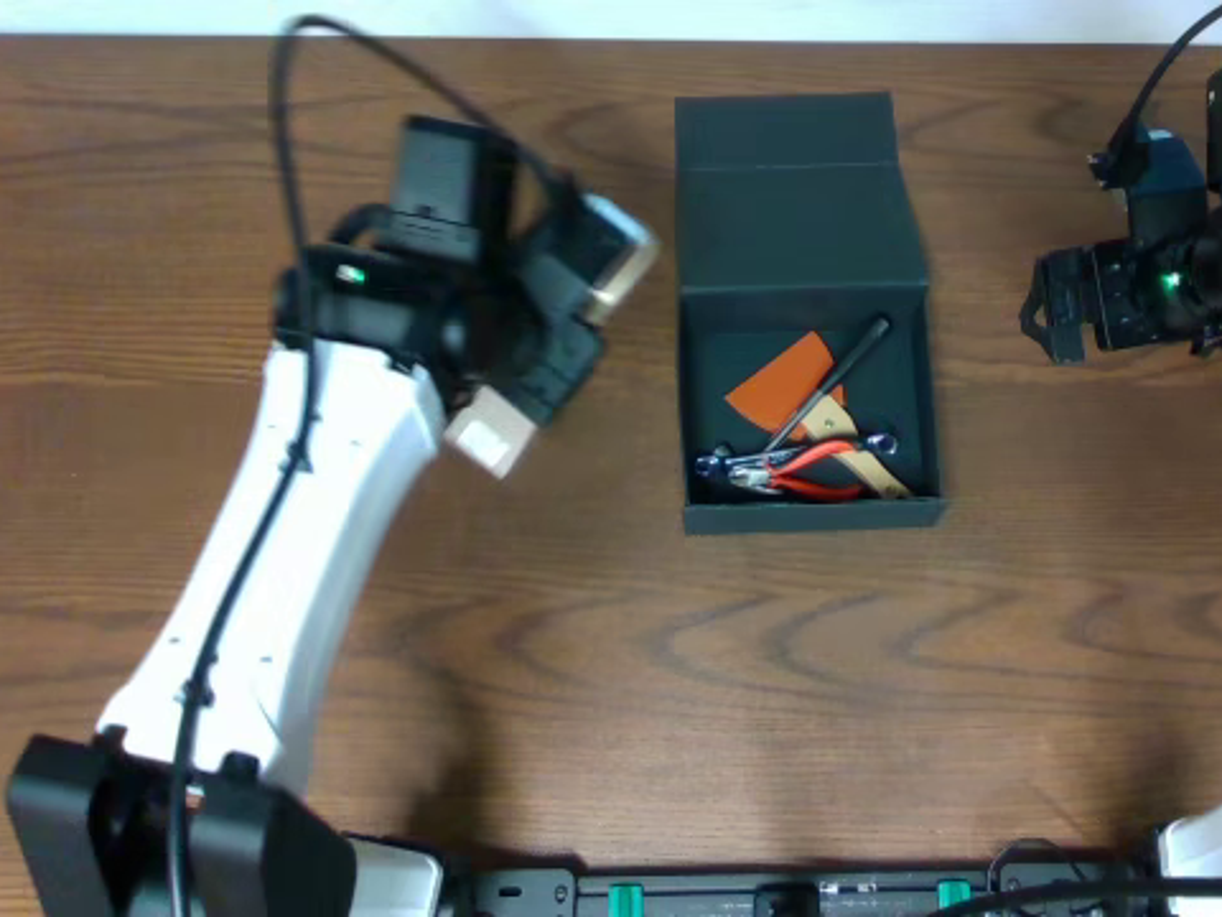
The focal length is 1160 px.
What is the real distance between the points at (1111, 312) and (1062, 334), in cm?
3.3
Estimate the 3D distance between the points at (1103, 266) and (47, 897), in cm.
60.3
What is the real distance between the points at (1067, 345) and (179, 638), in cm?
51.3
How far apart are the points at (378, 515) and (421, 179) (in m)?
0.17
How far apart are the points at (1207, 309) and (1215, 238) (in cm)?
4.2
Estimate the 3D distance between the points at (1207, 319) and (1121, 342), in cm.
5.2
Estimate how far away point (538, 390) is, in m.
0.68
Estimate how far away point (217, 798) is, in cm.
39.3
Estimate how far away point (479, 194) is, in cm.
57.8
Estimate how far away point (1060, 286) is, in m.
0.71
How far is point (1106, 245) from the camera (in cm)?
69.2
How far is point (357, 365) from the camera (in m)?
0.49
